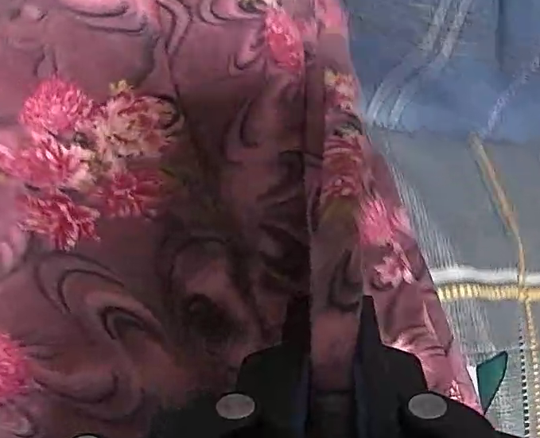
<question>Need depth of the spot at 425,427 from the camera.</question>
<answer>6.8 cm</answer>
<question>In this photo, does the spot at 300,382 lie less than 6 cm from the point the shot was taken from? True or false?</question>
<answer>False</answer>
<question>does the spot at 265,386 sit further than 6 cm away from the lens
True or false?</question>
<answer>True</answer>
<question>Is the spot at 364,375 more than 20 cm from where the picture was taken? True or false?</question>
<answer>False</answer>
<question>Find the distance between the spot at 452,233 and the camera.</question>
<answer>30.2 cm</answer>
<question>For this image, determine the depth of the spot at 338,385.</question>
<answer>8.8 cm</answer>
